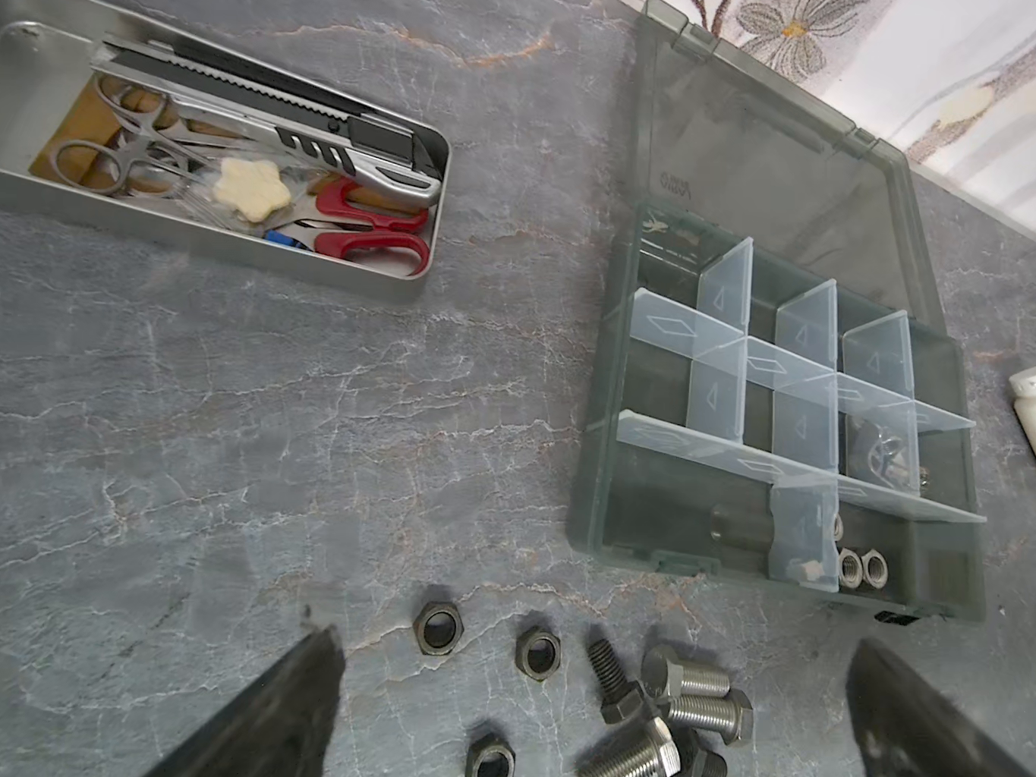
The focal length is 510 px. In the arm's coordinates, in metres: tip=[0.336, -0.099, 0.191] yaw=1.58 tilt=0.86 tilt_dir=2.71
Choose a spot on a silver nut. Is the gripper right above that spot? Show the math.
Silver nut: at (436, 625)
Where the gripper would land: (426, 580)
Error right in the image ≈ 0.006 m
Error up in the image ≈ -0.019 m
Image right, in the arm's axes = (cos(yaw), sin(yaw)) = (cos(1.58), sin(1.58)) = (-0.009, 1.000)
Image up, in the arm's axes = (-sin(yaw), cos(yaw)) = (-1.000, -0.009)
Move = error right * image right + error up * image up = 0.006 * (-0.009, 1.000) + (-0.019) * (-1.000, -0.009) = (0.019, 0.006) m
New position = tip + move = (0.336, -0.099) + (0.019, 0.006) = (0.355, -0.093) m
Distance to move = sqrt(0.019^2 + 0.006^2) = 0.01992 m
Lined up (within 0.02 m)? 0.01992 < 0.02, so yes
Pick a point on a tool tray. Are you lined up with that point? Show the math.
Tool tray: at (776, 410)
Where the gripper would land: (426, 580)
Error right in the image ≈ 0.230 m
Error up in the image ≈ 0.098 m
Image right, in the arm's axes = (cos(yaw), sin(yaw)) = (cos(1.58), sin(1.58)) = (-0.009, 1.000)
Image up, in the arm's axes = (-sin(yaw), cos(yaw)) = (-1.000, -0.009)
Move = error right * image right + error up * image up = 0.230 * (-0.009, 1.000) + 0.098 * (-1.000, -0.009) = (-0.100, 0.229) m
New position = tip + move = (0.336, -0.099) + (-0.100, 0.229) = (0.236, 0.130) m
Distance to move = sqrt((-0.100)^2 + 0.229^2) = 0.250 m
Lined up (within 0.02 m)? 0.250 >= 0.02, so no
